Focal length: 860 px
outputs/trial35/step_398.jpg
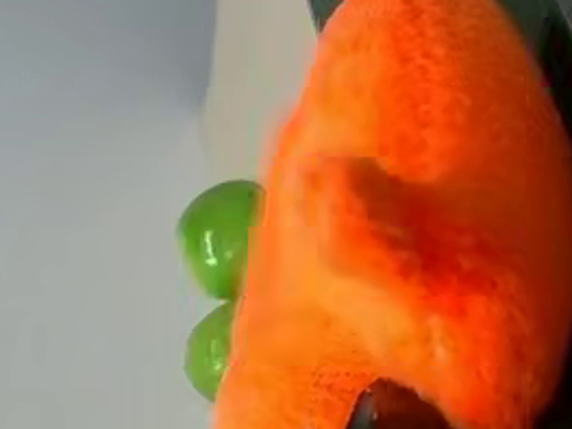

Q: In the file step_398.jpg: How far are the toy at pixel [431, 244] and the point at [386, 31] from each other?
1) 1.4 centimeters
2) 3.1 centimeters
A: 2)
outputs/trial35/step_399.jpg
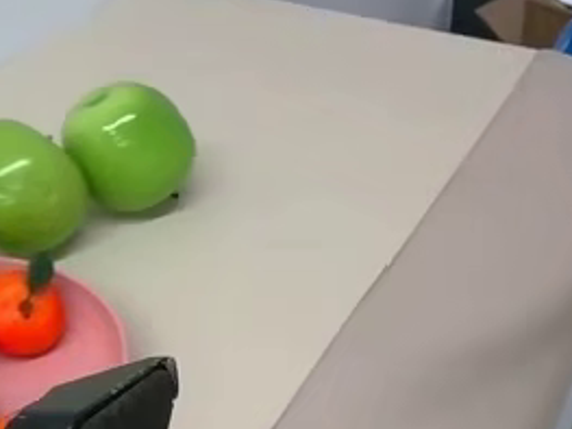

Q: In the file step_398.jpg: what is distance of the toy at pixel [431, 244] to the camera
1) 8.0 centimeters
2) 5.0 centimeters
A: 1)
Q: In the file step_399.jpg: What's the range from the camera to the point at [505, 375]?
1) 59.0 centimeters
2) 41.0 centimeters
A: 2)
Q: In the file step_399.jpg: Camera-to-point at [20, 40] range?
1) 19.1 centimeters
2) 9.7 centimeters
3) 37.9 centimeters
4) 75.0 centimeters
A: 4)
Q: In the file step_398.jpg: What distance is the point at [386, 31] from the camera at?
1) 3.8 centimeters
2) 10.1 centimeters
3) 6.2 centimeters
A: 2)
